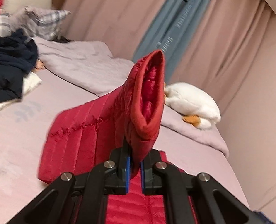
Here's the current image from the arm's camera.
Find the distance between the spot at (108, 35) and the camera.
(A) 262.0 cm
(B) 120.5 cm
(B)
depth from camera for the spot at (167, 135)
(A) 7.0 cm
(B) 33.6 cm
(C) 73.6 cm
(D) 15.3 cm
(C)
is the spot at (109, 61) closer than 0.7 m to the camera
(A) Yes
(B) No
(B)
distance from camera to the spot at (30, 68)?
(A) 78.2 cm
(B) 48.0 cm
(B)
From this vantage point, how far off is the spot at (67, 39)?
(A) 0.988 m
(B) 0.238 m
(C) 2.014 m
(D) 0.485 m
(A)
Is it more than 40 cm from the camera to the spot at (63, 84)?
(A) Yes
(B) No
(A)
